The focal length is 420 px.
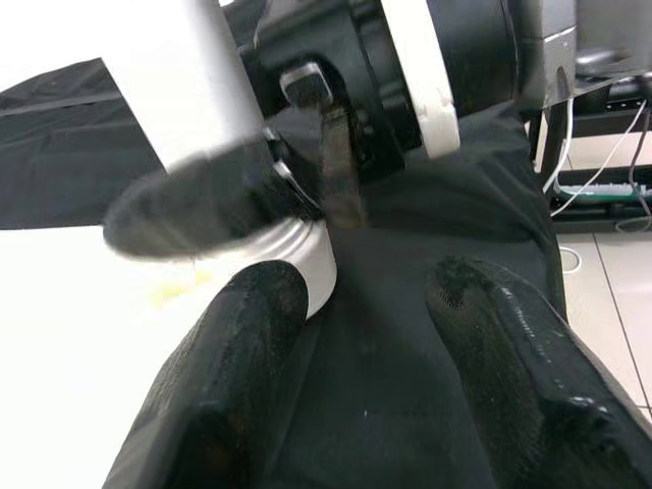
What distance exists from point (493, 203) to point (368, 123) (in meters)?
0.094

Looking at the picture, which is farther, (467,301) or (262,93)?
(262,93)

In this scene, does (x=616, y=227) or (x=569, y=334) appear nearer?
(x=569, y=334)

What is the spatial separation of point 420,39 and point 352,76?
0.018 meters

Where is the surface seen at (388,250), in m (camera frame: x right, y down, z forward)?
(0.026, 0.002, 0.183)

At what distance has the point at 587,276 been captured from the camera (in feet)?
2.779

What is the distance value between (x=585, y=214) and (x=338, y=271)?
33.96 inches

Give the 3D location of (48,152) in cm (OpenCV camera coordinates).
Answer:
(-20.7, -6.8, 30.7)

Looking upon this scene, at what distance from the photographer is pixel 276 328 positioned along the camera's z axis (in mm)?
77

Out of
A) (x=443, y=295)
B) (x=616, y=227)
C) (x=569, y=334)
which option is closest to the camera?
(x=569, y=334)

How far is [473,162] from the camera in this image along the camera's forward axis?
19.3cm

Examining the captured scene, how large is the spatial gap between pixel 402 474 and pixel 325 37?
12.1 cm

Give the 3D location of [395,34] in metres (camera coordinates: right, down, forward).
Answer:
(0.016, -0.051, 0.100)

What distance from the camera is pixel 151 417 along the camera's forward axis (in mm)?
58

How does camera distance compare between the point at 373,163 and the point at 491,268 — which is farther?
the point at 373,163

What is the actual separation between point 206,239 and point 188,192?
13 mm

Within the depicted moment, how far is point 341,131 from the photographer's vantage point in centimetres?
10.9

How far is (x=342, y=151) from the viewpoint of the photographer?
10.5 cm

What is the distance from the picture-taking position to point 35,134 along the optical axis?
14.44 inches

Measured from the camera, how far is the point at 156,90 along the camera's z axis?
0.351ft

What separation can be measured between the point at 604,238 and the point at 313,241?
0.948m

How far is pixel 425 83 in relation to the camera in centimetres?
10.4

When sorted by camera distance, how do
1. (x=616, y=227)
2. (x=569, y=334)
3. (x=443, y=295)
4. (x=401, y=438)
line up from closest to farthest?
1. (x=569, y=334)
2. (x=443, y=295)
3. (x=401, y=438)
4. (x=616, y=227)
